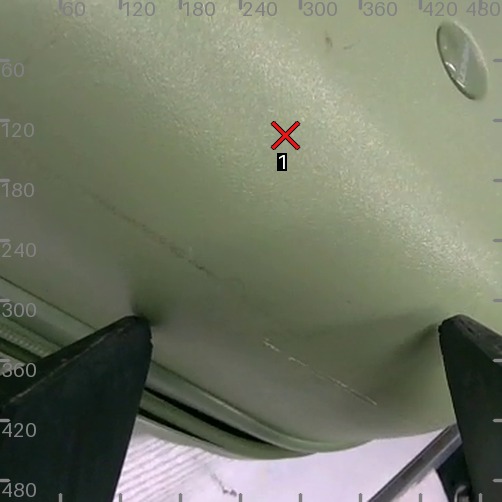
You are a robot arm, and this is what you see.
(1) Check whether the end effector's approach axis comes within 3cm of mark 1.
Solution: No
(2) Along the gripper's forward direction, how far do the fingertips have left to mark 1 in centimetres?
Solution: Around 1.7cm forward.
